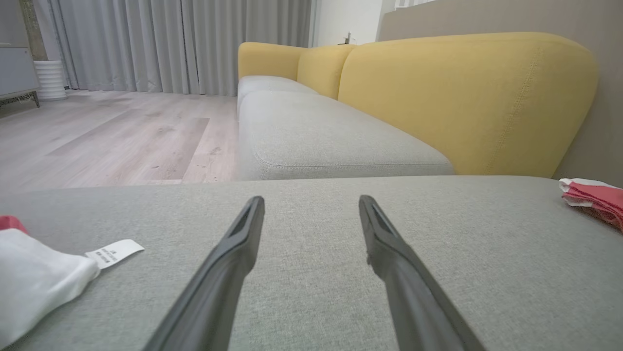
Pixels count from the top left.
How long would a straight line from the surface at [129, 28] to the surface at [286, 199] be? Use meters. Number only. 3.7
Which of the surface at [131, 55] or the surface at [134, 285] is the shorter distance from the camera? surface at [134, 285]
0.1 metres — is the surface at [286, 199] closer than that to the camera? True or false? False.
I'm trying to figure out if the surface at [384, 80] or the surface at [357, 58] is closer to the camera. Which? surface at [384, 80]
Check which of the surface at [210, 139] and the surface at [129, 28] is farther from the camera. surface at [129, 28]
